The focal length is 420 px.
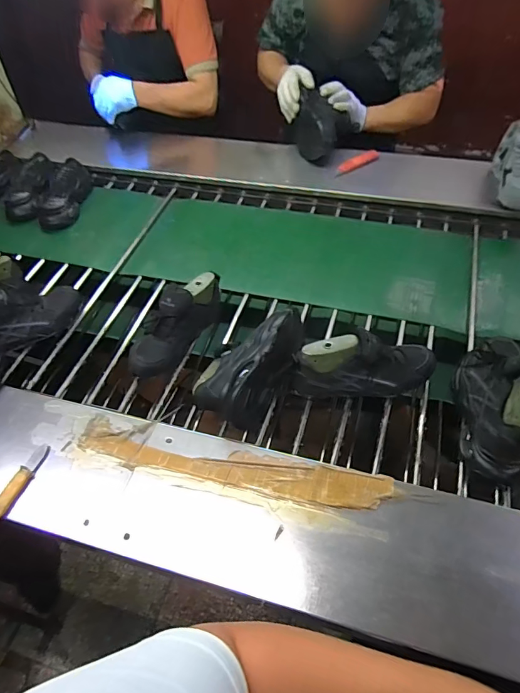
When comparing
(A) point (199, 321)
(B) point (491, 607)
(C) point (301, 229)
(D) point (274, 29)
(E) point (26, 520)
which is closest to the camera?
(B) point (491, 607)

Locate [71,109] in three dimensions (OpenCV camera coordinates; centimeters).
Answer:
(-71.9, -86.7, 174.5)

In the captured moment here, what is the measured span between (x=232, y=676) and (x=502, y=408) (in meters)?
0.590

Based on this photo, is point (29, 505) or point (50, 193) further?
point (50, 193)

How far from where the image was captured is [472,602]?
549 mm

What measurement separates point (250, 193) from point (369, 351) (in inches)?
29.20

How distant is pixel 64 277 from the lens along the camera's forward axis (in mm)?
1063

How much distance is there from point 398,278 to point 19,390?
2.918 ft

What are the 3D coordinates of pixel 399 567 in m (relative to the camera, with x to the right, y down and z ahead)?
(0.199, 0.319, 0.574)

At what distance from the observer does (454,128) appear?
2.481 metres

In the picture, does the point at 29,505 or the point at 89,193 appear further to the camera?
the point at 89,193

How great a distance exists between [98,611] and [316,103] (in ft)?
5.367

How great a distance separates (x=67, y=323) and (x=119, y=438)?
1.129ft

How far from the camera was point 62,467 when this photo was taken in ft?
2.233

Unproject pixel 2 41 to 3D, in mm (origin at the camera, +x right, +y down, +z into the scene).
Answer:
(-841, -960, 1518)

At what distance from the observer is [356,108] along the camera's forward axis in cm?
140.8

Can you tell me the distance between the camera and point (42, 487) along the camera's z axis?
0.659m

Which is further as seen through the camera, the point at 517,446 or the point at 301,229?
the point at 301,229

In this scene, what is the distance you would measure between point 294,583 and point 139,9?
5.554ft

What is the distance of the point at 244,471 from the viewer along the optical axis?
2.233 feet

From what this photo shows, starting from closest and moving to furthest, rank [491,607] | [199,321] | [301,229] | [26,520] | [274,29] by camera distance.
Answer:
[491,607], [26,520], [199,321], [301,229], [274,29]

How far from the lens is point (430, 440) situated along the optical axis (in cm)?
110.4

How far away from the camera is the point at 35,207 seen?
1.230 m
